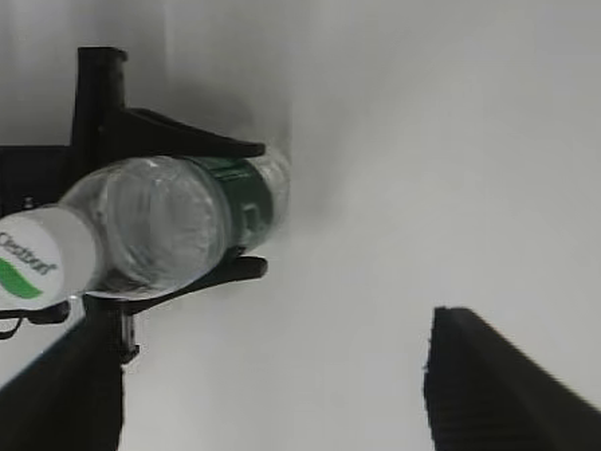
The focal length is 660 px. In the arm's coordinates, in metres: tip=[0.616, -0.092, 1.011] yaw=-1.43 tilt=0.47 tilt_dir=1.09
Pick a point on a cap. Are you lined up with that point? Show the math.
Cap: at (42, 254)
Where the gripper would land: (445, 196)
Error right in the picture ≈ -0.110 m
Error up in the picture ≈ -0.003 m
Picture right, in the arm's axes = (cos(yaw), sin(yaw)) = (cos(-1.43), sin(-1.43)) = (0.140, -0.990)
Picture up, in the arm's axes = (-sin(yaw), cos(yaw)) = (0.990, 0.140)
Move = error right * picture right + error up * picture up = -0.110 * (0.140, -0.990) + (-0.003) * (0.990, 0.140) = (-0.018, 0.108) m
Goal = tip + move = (0.616, -0.092) + (-0.018, 0.108) = (0.598, 0.016) m
Distance to move = sqrt((-0.018)^2 + 0.108^2) = 0.109 m
Lined up (within 0.02 m)? 0.109 >= 0.02, so no
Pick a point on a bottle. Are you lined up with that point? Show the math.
Bottle: at (180, 214)
Where the gripper would land: (445, 196)
Error right in the picture ≈ -0.098 m
Error up in the picture ≈ 0.002 m
Picture right, in the arm's axes = (cos(yaw), sin(yaw)) = (cos(-1.43), sin(-1.43)) = (0.140, -0.990)
Picture up, in the arm's axes = (-sin(yaw), cos(yaw)) = (0.990, 0.140)
Move = error right * picture right + error up * picture up = -0.098 * (0.140, -0.990) + 0.002 * (0.990, 0.140) = (-0.012, 0.097) m
Goal = tip + move = (0.616, -0.092) + (-0.012, 0.097) = (0.604, 0.005) m
Distance to move = sqrt((-0.012)^2 + 0.097^2) = 0.098 m
Lined up (within 0.02 m)? 0.098 >= 0.02, so no
